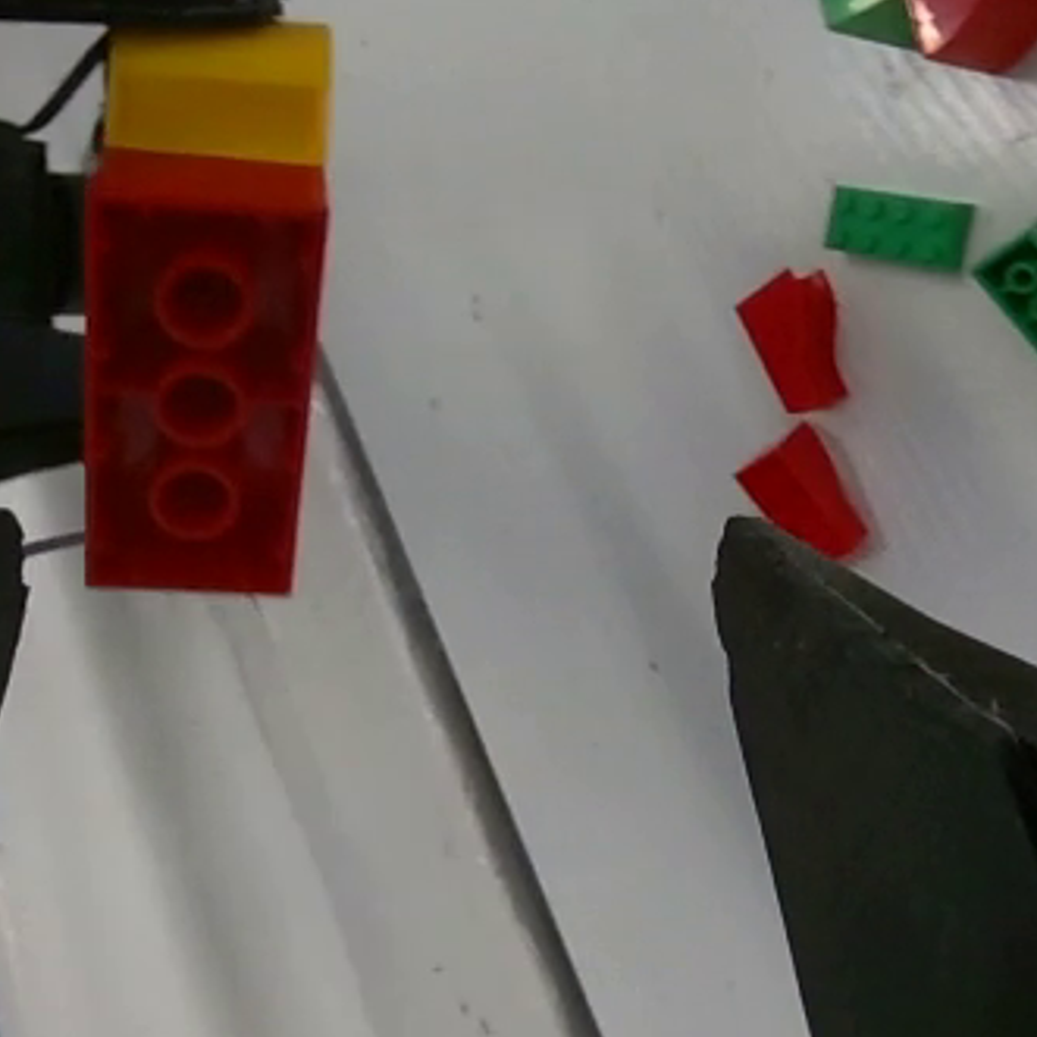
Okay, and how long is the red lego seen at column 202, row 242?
roughly 6.5 centimetres
